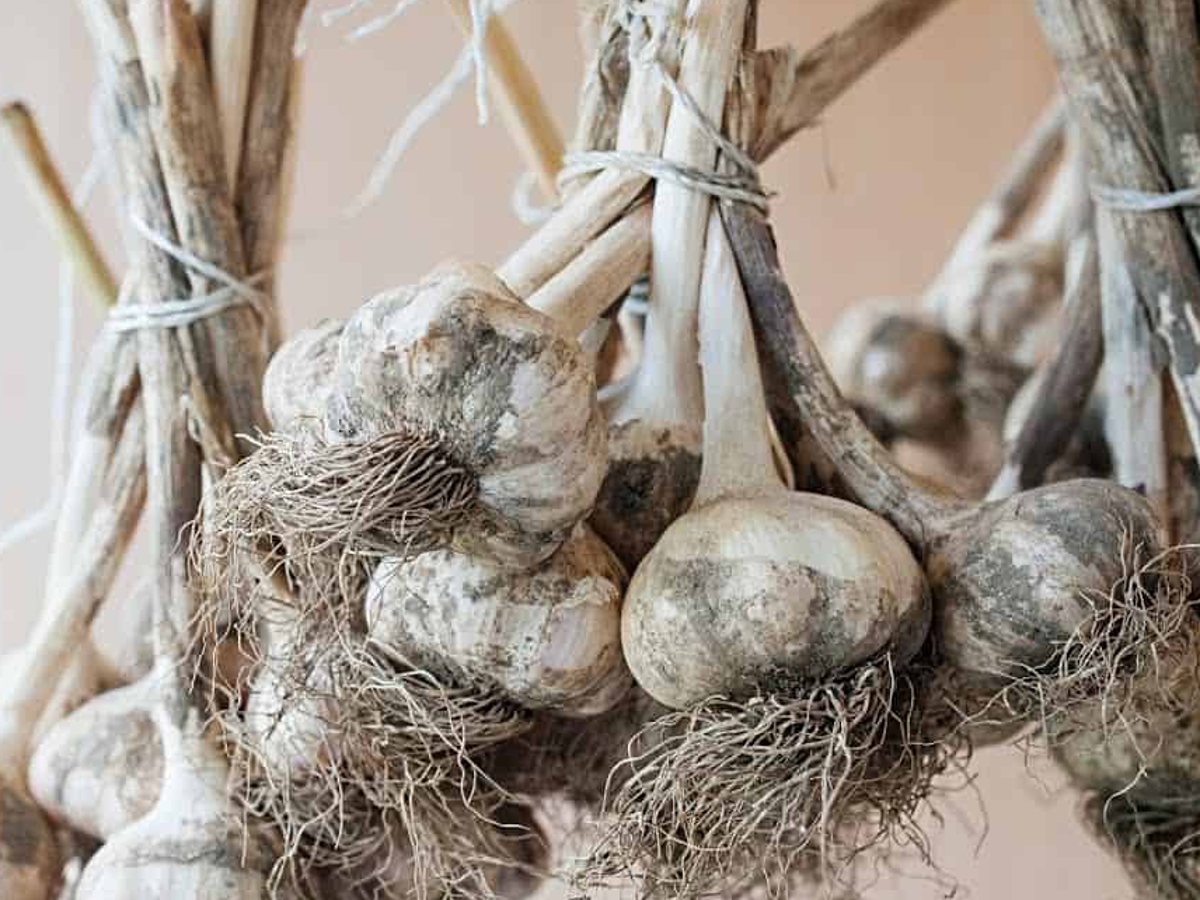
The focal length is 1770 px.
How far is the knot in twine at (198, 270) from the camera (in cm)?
55.0
